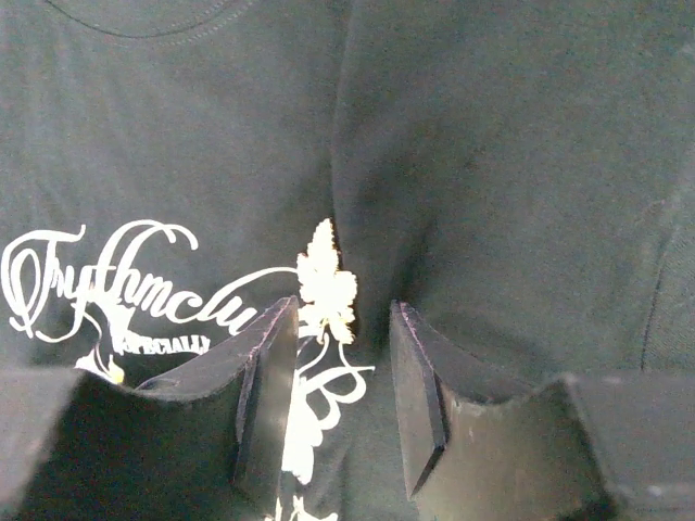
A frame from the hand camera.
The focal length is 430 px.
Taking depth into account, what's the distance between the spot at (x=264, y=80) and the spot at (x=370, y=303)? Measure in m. 0.09
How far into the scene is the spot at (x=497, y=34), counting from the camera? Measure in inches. 5
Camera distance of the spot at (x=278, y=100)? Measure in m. 0.15
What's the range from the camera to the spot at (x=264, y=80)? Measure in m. 0.15
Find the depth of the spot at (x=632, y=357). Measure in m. 0.14
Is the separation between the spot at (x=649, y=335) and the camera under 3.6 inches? No.
